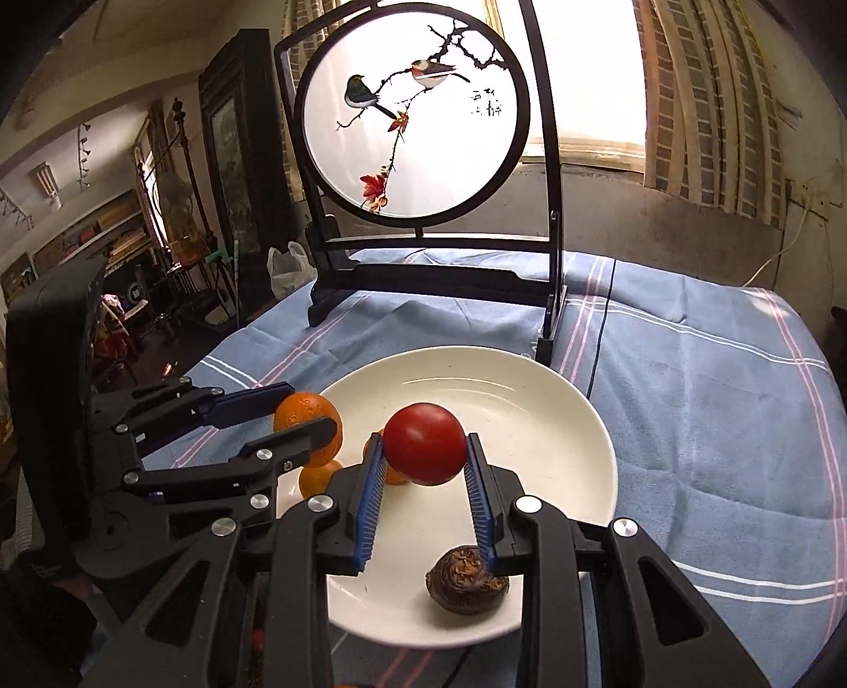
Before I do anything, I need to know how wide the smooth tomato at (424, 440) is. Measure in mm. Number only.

29

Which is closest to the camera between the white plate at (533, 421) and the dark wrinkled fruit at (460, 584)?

dark wrinkled fruit

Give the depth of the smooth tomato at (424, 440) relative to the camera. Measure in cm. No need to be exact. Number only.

11

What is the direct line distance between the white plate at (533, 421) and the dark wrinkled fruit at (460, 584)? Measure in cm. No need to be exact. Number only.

15

